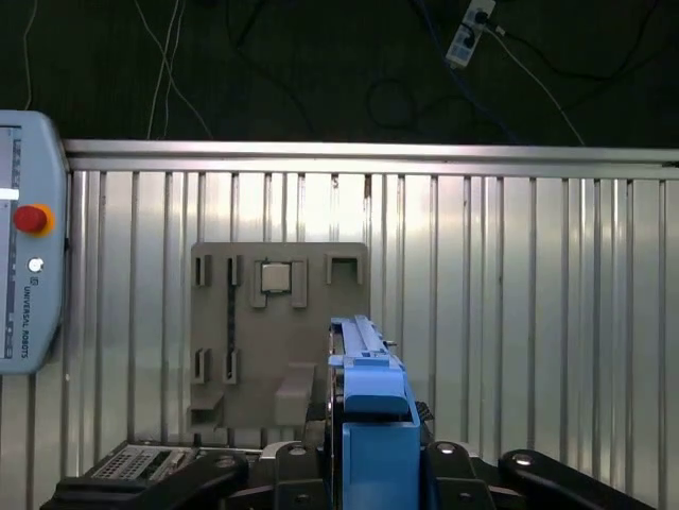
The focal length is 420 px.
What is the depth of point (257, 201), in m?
0.51
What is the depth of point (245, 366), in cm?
49.2
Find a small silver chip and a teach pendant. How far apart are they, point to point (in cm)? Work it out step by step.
Small silver chip: at (276, 278), depth ≈ 48.6 cm
Teach pendant: at (27, 244), depth ≈ 46.8 cm
Offset in the image plane ≈ 28.2 cm
Depth offset = 48.6 - 46.8 = 1.8 cm
Total distance = √(offset in the image plane² + depth offset²) = √(28.2² + 1.8²) = 28.3 cm
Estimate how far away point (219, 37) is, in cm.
135.3
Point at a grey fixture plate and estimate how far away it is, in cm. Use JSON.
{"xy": [218, 319], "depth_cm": 49.3}
